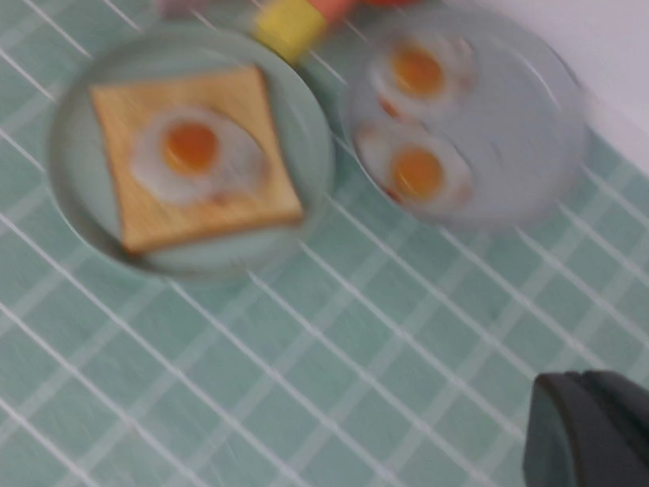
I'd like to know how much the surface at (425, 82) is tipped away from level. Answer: approx. 2°
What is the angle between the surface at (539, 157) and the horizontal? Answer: approx. 6°
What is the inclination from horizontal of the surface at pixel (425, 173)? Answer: approx. 4°
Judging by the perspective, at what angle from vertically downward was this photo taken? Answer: approx. 22°
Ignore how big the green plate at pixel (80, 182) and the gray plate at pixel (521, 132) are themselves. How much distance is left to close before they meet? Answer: approx. 2.1cm
